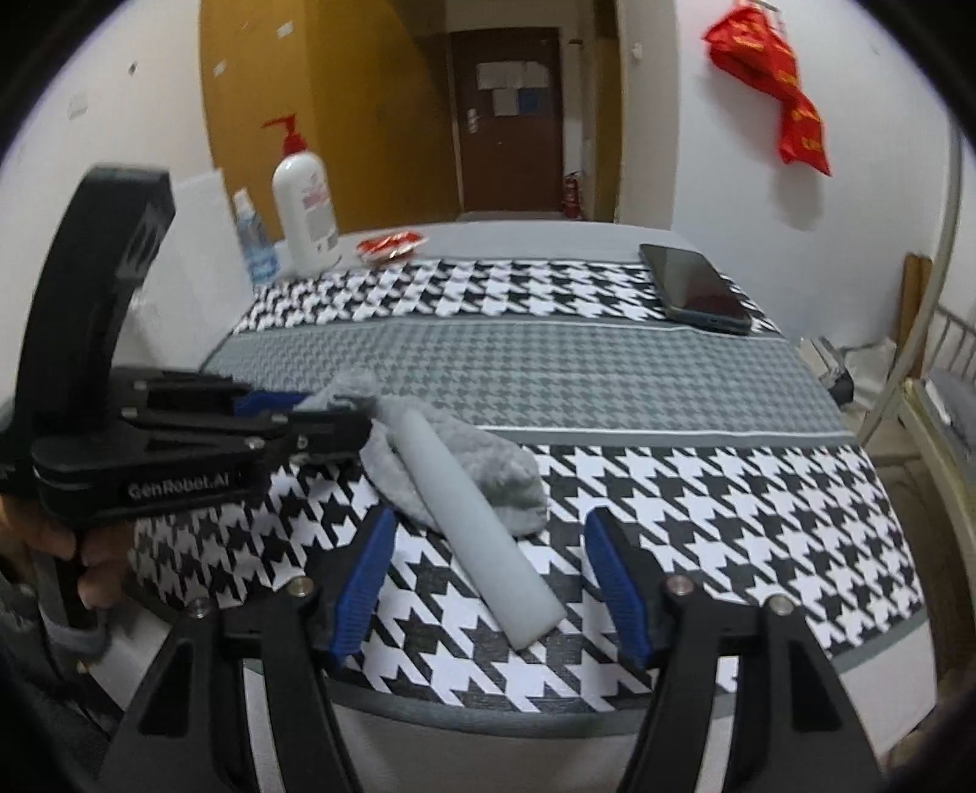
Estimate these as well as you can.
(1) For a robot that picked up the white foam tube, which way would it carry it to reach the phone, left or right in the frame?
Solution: Right.
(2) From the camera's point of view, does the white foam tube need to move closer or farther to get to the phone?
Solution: Farther.
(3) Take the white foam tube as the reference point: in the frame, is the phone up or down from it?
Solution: Up.
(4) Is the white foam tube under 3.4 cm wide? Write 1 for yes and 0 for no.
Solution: 1
